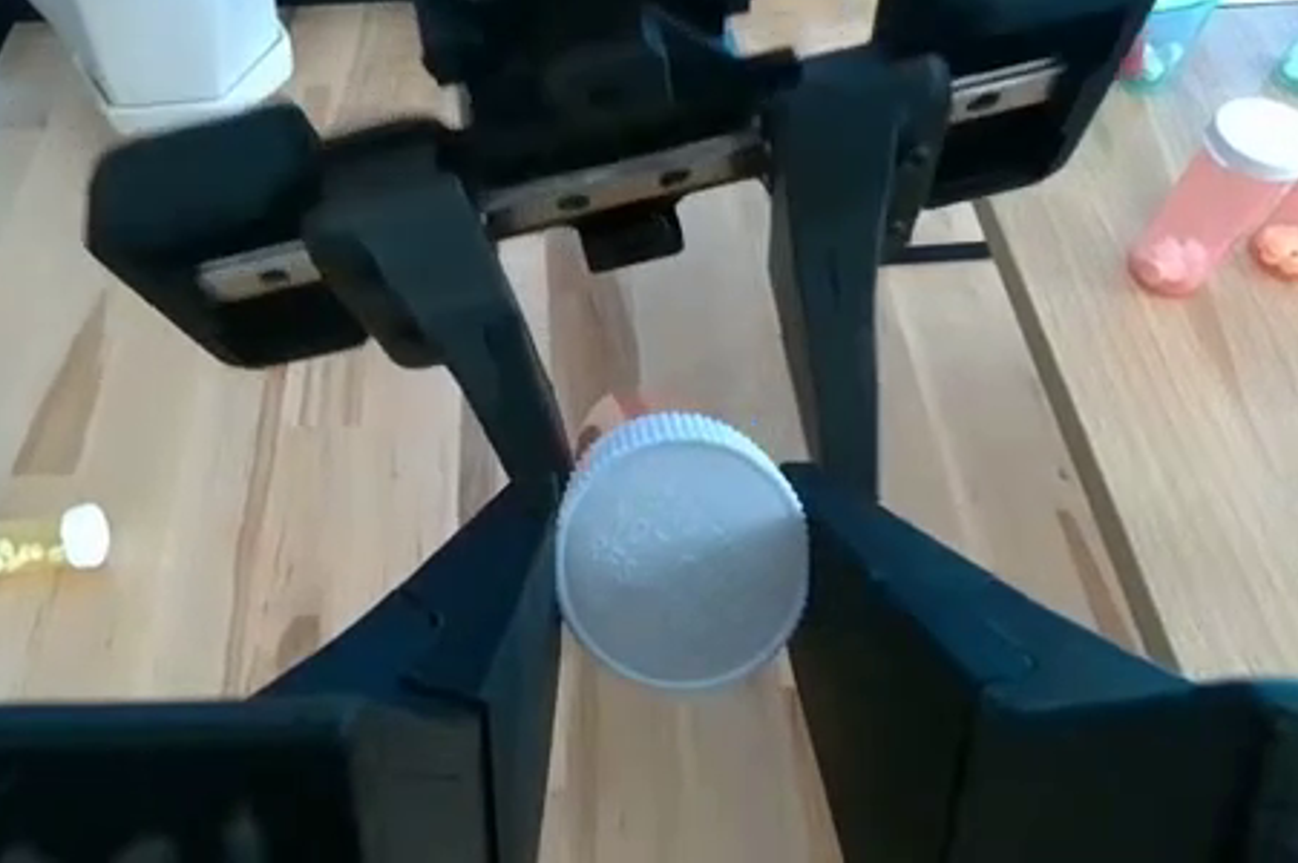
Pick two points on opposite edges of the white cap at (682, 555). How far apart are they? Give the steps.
True span ≈ 2.7 cm
Edges: (682, 415), (682, 688)
Apparent span = 688 - 415 = 273 px
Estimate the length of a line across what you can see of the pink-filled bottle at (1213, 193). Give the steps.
True span ≈ 2.6 cm
Edges: (1186, 170), (1252, 226)
Apparent span = √((1252 - 1186)² + (226 - 170)²) = 87 px
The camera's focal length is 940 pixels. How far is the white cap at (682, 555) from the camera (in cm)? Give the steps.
Depth = focal length · true span / apparent span = 940 · 2.7 / 273 = 9.3 cm
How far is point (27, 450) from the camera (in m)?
0.444
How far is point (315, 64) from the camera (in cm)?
60.2
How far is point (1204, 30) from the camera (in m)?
0.374
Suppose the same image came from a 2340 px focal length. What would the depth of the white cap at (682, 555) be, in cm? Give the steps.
Depth = focal length · true span / apparent span = 2340 · 2.7 / 273 = 23.1 cm
